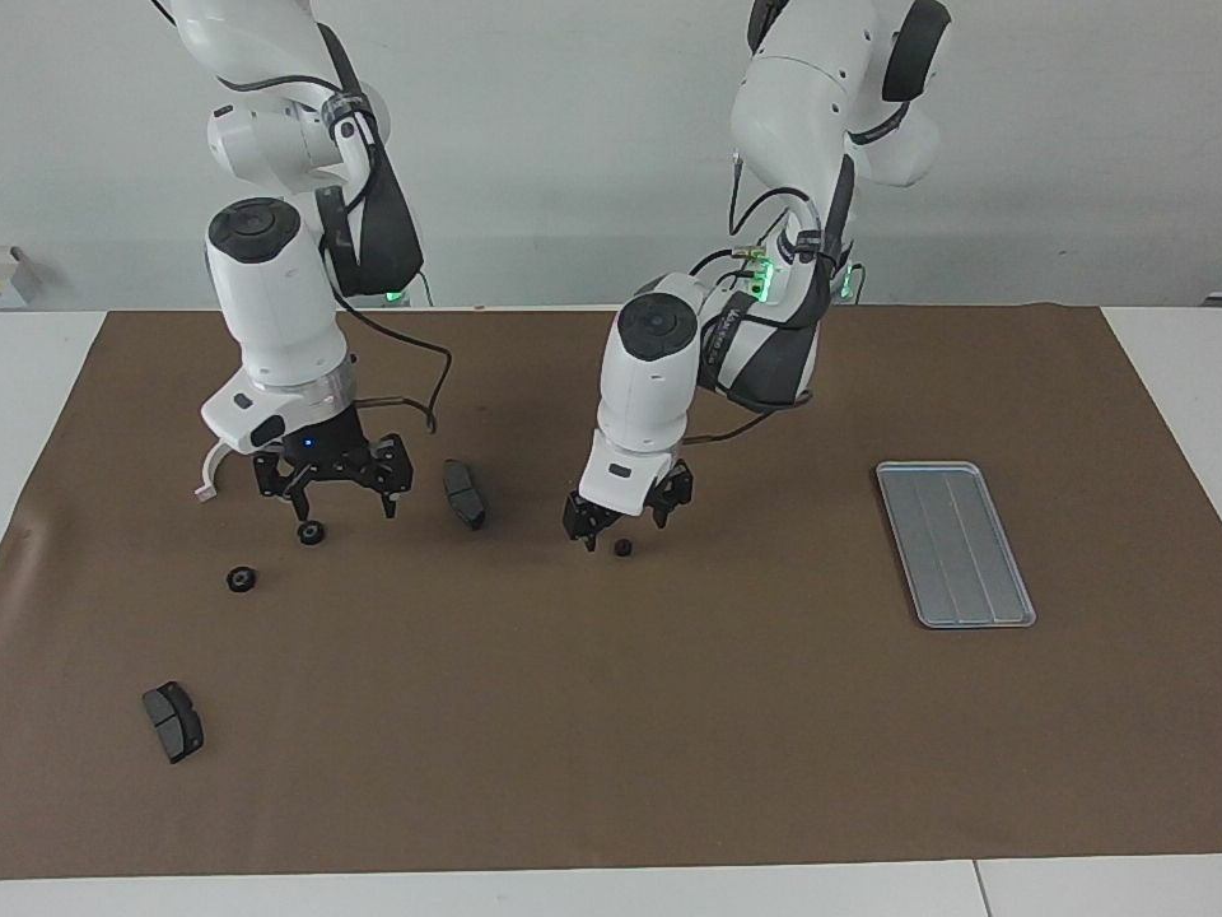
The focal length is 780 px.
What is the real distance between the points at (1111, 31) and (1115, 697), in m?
1.38
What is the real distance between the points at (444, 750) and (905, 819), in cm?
48.7
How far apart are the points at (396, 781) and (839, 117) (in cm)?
79.7
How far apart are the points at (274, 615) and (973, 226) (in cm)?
183.2
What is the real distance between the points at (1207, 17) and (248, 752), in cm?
210.8
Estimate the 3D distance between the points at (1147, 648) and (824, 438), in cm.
45.3
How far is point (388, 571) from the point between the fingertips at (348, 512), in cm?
15.2
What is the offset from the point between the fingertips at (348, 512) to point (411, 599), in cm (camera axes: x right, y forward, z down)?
4.5, 10.5, 11.2
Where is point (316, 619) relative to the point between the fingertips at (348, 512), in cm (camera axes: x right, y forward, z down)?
-6.3, 8.4, 13.2
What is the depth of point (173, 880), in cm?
76.8
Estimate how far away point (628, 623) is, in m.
0.93
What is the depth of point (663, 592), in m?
0.96
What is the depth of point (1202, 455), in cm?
110.4
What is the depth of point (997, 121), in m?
1.70
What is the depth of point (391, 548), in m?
0.99
